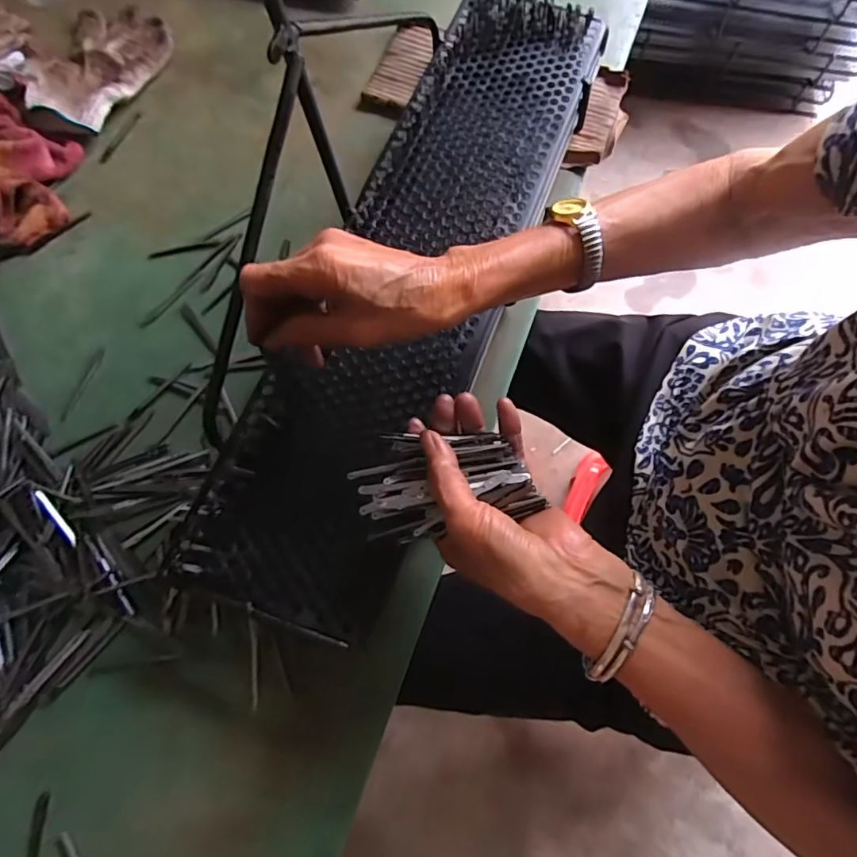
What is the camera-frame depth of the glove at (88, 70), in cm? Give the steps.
Edge pixels: (29, 112), (137, 8)
Physical span across the view ≈ 15.8 cm
Apparent span = sqrt((137 - 29)^2 + (112 - 8)^2) = 150 px
Focal length ≈ 540 px
Distance = focal length * physical span / apparent span = 540 * 15.8 / 150 = 56.9 cm
